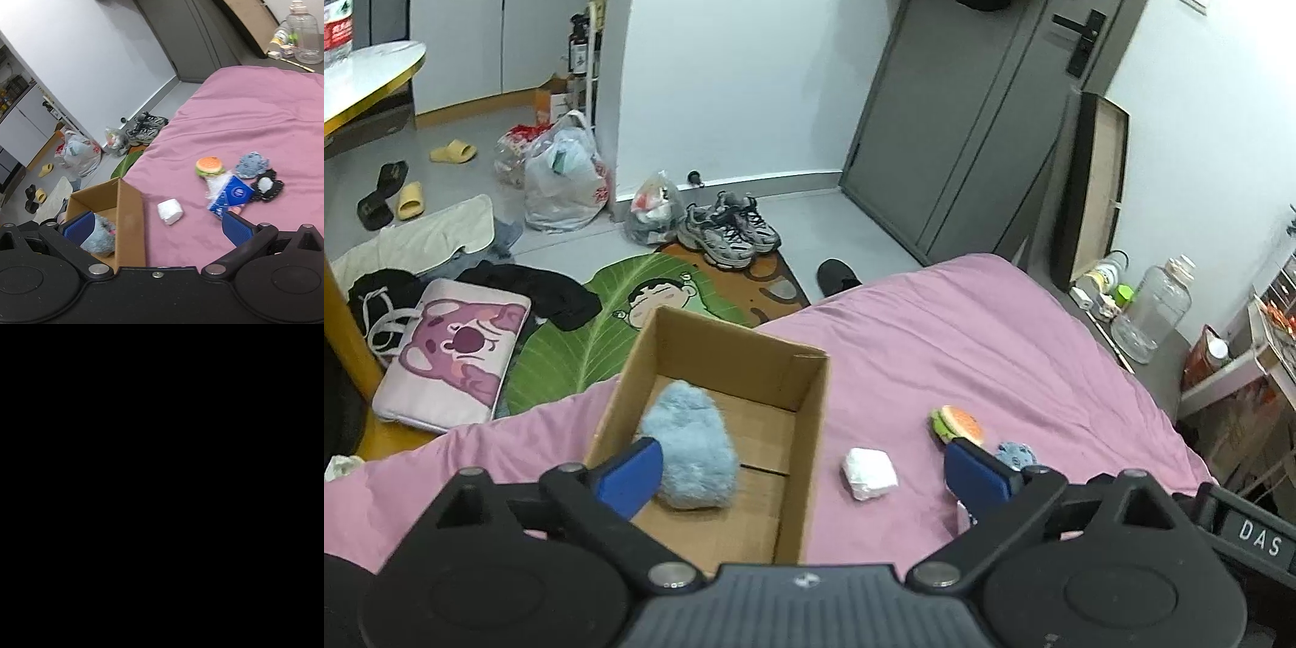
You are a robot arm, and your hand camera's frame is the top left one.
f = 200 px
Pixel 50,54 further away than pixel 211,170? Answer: Yes.
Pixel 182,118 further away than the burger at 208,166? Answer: Yes.
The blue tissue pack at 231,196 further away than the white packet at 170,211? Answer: No.
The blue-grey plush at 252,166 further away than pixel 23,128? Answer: No.
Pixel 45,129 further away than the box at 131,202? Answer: Yes.
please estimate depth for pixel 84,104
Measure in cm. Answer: 121.1 cm.
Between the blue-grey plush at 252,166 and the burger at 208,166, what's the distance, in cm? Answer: 8.3 cm.
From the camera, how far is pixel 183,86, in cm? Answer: 156.3 cm.
